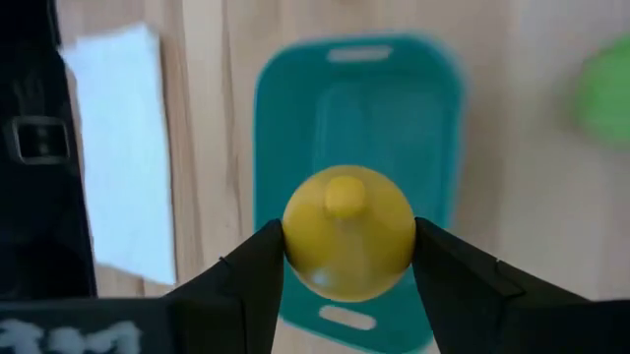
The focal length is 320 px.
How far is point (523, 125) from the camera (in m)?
0.169
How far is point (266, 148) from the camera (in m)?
0.183
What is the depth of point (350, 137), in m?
0.208
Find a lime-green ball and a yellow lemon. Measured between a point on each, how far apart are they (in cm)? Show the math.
Lime-green ball: at (605, 88), depth ≈ 12.7 cm
Yellow lemon: at (346, 231), depth ≈ 8.8 cm
Difference across the image ≈ 11.9 cm
Depth difference = 12.7 − 8.8 = 3.9 cm
Straight-line distance = √(difference across the image² + depth difference²) = √(11.9² + 3.9²) = 12.5 cm
